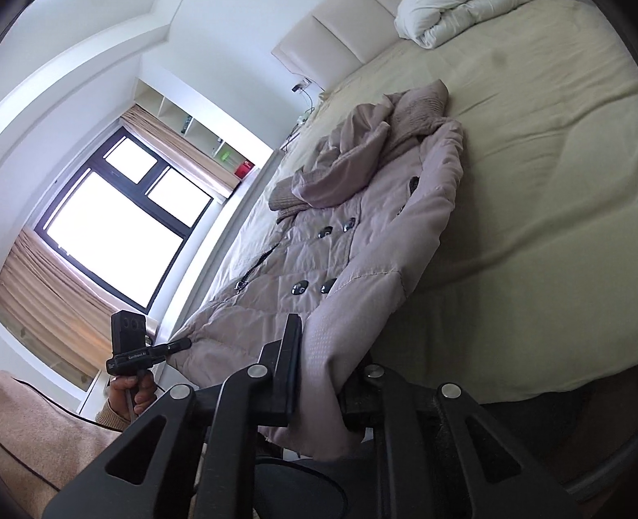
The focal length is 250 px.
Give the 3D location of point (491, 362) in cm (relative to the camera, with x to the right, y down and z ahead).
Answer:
(13.8, 8.1, 15.8)

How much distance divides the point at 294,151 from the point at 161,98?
2.078m

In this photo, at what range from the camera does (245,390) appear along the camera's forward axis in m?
0.069

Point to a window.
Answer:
(116, 228)

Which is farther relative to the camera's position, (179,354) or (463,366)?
(179,354)

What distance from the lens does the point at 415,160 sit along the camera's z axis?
1.148ft

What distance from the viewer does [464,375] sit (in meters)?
0.170

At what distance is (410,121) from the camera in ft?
1.261

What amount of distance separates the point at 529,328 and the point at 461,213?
0.516 ft

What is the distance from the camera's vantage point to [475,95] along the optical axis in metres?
0.348

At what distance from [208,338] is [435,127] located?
0.509 meters

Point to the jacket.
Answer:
(341,260)

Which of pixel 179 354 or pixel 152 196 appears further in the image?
pixel 152 196

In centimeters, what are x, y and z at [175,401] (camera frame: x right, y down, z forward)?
(-4.4, 4.3, 6.1)

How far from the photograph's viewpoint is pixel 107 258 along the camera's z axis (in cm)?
177.4

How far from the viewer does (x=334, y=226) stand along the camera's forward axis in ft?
1.418

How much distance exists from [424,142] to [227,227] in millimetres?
1550

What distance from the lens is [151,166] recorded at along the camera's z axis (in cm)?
215.1

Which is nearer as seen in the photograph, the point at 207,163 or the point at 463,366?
the point at 463,366
